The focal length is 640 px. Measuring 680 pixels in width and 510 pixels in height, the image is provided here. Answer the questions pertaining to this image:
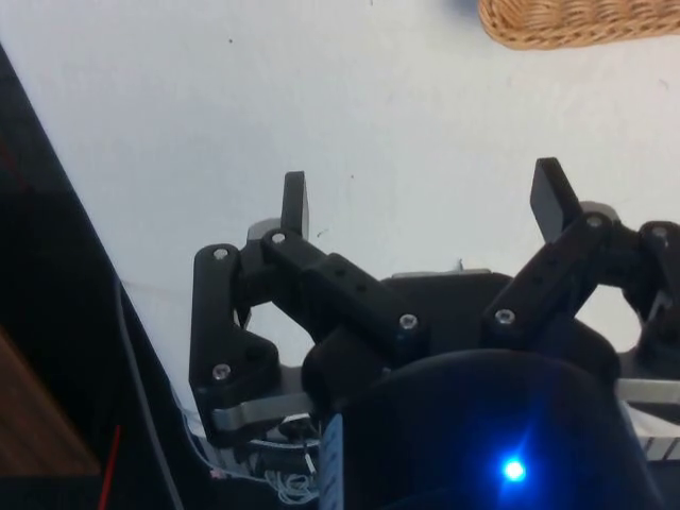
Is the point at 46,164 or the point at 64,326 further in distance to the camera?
the point at 46,164

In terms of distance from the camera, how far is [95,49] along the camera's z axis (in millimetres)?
514

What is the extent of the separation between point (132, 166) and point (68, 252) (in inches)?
41.19

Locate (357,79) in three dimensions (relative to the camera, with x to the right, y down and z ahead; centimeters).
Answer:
(1.3, -15.5, 53.5)

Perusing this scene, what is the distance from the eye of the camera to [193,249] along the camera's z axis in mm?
684

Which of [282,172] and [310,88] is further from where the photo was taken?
[282,172]

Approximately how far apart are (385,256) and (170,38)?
0.31 metres

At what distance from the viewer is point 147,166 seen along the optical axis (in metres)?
0.60

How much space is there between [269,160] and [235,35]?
0.12m

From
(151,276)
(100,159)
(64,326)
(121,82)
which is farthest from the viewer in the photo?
(64,326)

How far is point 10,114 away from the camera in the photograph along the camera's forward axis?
4.791ft

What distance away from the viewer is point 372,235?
0.67m

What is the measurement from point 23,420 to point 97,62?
2.326ft

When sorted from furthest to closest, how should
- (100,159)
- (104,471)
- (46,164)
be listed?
(46,164)
(104,471)
(100,159)

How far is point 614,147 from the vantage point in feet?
1.94

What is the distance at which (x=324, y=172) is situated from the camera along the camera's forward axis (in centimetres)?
60.8

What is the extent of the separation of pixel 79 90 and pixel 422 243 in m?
0.35

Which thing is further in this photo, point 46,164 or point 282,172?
point 46,164

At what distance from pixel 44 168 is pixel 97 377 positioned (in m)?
0.58

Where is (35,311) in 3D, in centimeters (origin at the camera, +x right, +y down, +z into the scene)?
(-68.3, 10.1, 145.2)

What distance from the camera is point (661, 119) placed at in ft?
1.87

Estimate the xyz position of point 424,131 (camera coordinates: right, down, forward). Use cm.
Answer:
(7.3, -12.0, 57.5)

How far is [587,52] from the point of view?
52.1cm
